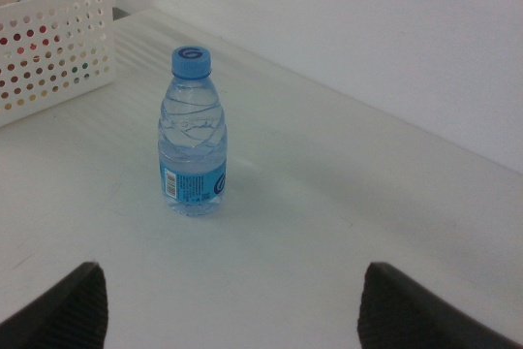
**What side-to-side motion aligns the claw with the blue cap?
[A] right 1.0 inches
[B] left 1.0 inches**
B

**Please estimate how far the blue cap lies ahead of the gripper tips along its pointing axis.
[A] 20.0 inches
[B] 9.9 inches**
B

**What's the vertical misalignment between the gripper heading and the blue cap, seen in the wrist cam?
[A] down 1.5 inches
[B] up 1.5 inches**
B

